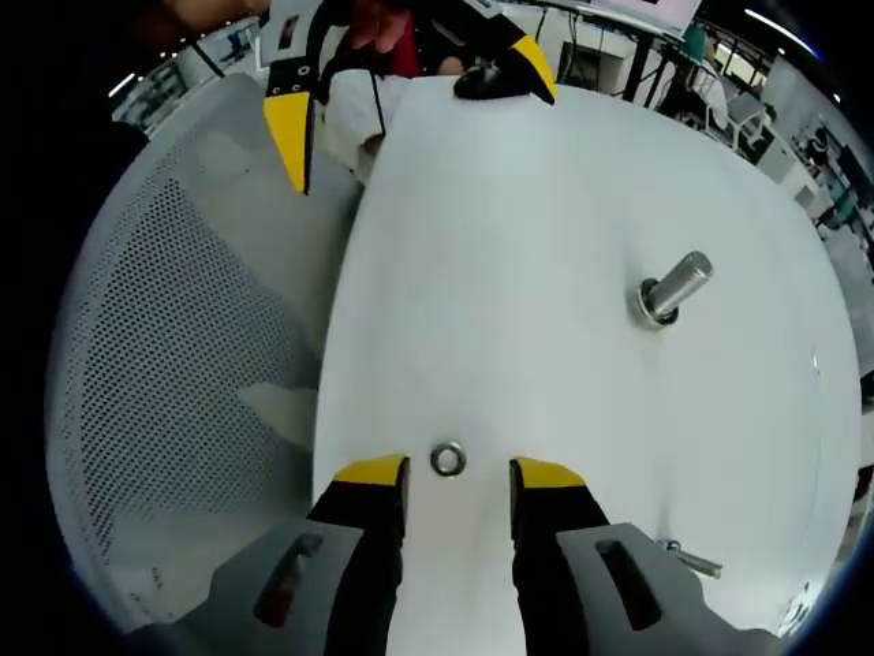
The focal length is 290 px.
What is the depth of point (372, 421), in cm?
14.9
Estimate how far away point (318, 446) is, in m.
0.145
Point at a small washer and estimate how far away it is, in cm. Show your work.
Position in the image: (448, 459)
Edge pixels: (430, 459), (466, 459)
Apparent span = 466 − 430 = 36 px
Real span ≈ 1.8 cm
Distance = focal length × real span ÷ apparent span = 290 × 1.8 ÷ 36 = 14.5 cm
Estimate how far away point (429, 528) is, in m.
0.127
